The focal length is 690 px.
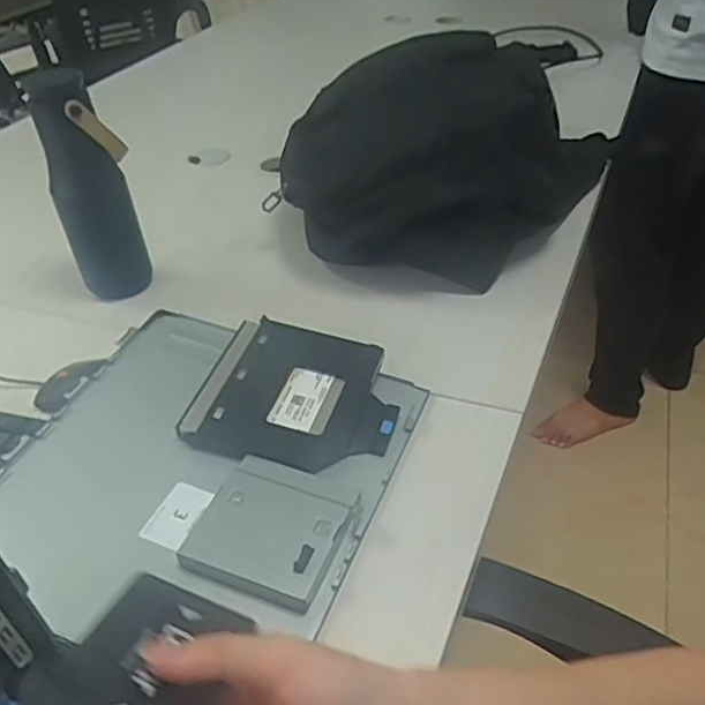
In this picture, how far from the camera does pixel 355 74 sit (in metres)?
0.787

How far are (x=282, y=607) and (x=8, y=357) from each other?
18.27 inches

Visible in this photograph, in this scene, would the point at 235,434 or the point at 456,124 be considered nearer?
the point at 235,434

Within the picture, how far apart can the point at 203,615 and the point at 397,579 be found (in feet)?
0.488

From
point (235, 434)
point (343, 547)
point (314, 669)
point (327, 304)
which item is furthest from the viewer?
point (327, 304)

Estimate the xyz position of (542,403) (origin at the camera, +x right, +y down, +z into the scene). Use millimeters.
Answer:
(479, 128, 1715)

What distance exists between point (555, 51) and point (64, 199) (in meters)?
0.992

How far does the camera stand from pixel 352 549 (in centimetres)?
46.4

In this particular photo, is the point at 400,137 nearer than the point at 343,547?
No

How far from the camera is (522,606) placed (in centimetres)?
53.7

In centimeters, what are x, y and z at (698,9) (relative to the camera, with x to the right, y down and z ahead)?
(56.0, -55.4, 110.9)

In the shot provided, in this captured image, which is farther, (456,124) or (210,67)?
(210,67)

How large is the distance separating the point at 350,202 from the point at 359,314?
0.118m

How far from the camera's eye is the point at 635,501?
139.3 centimetres

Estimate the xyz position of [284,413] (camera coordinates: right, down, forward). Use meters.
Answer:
(-0.053, 0.048, 0.540)

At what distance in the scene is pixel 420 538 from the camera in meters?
0.474

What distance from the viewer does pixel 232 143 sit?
1.021m

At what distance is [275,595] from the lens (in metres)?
0.432

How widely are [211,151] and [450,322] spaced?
52.7 centimetres

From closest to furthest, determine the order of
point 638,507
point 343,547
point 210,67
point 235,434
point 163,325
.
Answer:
1. point 343,547
2. point 235,434
3. point 163,325
4. point 210,67
5. point 638,507

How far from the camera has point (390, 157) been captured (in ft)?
2.144

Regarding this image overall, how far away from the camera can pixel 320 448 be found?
52.0 centimetres

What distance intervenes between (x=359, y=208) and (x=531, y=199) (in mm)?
186
